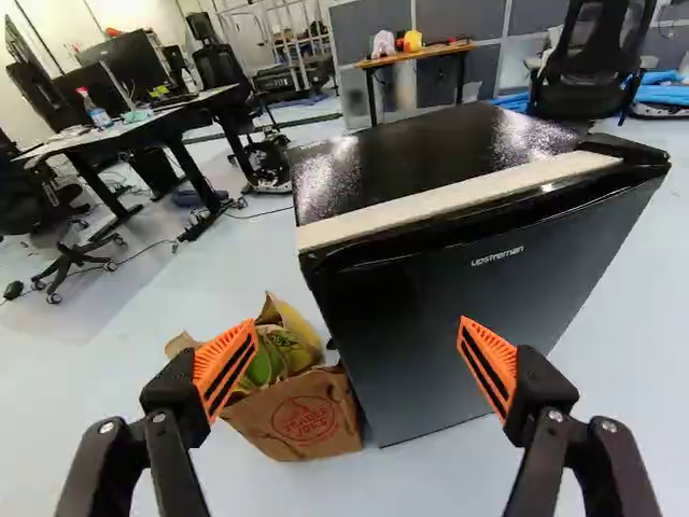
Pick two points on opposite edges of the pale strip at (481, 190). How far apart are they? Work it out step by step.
Real size ≈ 41.4 cm
Edge pixels: (296, 239), (611, 156)
Apparent size = √((611 - 296)² + (239 - 156)²) = 326 px
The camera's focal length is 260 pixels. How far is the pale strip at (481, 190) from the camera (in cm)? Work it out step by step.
Depth = focal length × real size / apparent size = 260 × 41.4 / 326 = 33.0 cm
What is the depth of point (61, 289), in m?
1.856
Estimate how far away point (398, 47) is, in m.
2.363
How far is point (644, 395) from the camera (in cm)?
77.0
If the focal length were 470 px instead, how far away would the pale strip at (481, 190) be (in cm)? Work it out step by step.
Depth = focal length × real size / apparent size = 470 × 41.4 / 326 = 59.7 cm
